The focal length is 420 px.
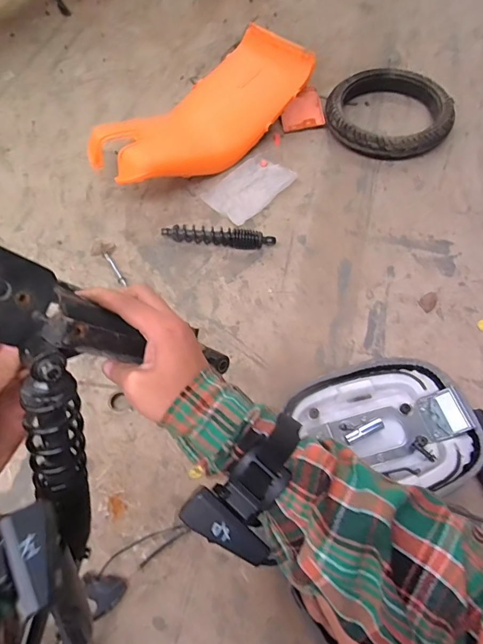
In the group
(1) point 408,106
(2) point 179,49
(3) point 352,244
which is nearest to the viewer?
(3) point 352,244

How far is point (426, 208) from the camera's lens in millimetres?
1131

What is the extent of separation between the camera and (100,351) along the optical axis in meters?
0.317

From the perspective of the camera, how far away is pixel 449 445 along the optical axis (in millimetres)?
784

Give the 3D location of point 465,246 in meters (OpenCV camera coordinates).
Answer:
(0.578, -0.196, 1.070)

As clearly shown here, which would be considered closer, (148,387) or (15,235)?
(148,387)

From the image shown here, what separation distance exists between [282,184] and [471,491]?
0.854 metres

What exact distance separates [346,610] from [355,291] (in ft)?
2.650

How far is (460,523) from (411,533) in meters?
0.034

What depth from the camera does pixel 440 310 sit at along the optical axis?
98.1 centimetres

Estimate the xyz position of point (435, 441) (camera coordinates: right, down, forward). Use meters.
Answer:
(0.376, 0.230, 0.803)

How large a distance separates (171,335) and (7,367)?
13.4 cm

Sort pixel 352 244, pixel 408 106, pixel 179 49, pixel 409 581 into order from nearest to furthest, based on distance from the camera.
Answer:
1. pixel 409 581
2. pixel 352 244
3. pixel 408 106
4. pixel 179 49

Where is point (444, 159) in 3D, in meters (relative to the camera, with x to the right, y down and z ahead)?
(0.606, -0.485, 1.239)

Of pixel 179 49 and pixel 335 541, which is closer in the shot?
pixel 335 541

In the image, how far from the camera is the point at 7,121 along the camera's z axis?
53.73 inches

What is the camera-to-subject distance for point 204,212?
44.59 inches

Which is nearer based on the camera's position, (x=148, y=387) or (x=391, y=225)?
(x=148, y=387)

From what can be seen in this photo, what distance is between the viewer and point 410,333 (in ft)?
3.071

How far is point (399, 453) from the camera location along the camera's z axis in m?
0.795

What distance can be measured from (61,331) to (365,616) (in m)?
0.275

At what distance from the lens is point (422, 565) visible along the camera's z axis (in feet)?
0.850

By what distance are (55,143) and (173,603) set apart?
1277mm
